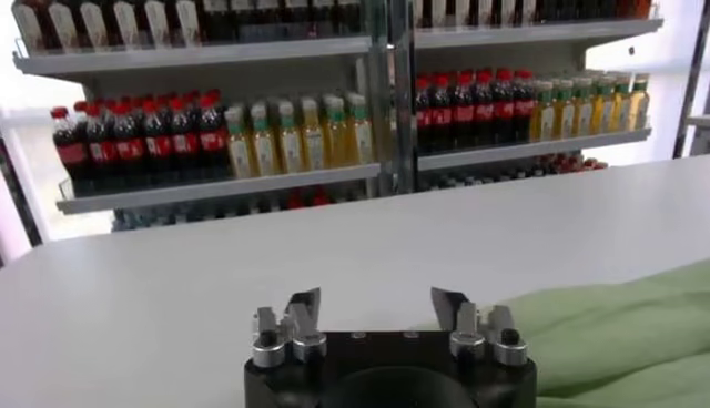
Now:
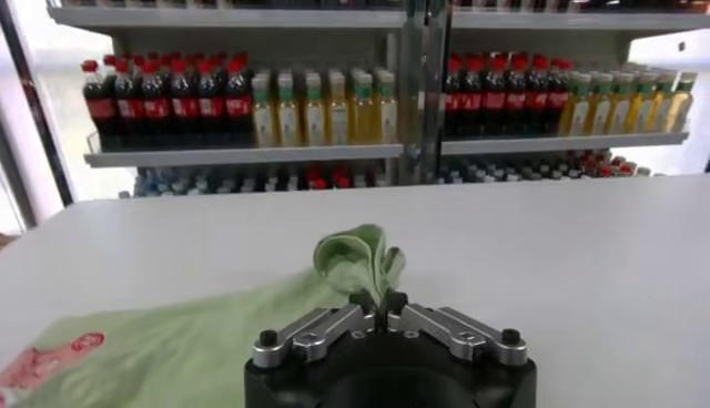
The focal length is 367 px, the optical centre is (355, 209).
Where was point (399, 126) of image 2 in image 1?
[375, 146]
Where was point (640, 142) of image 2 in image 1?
[607, 142]
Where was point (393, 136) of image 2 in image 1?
[369, 157]
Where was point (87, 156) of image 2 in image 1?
[59, 203]
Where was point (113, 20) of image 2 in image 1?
[82, 66]
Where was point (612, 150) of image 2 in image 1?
[583, 152]
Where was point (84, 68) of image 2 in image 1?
[54, 115]
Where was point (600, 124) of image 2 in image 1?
[568, 128]
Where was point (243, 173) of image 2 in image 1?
[223, 208]
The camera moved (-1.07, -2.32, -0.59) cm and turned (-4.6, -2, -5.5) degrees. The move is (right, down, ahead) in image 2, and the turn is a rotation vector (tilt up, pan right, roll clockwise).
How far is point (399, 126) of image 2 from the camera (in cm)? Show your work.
In image 1: (375, 146)
Lens distortion: small
With the camera's turn undone = (375, 146) rotated by (4.6, 2, 5.5) degrees = (396, 118)
Disparity in y = 118 − 126 = -8 px, too small to triangulate
Depth by eye ≈ 109.2 cm
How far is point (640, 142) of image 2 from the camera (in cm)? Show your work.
In image 1: (607, 142)
Lens distortion: small
With the camera's turn undone = (607, 142) rotated by (4.6, 2, 5.5) degrees = (637, 135)
Disparity in y = 135 − 142 = -7 px, too small to triangulate
Depth by eye ≈ 119.5 cm
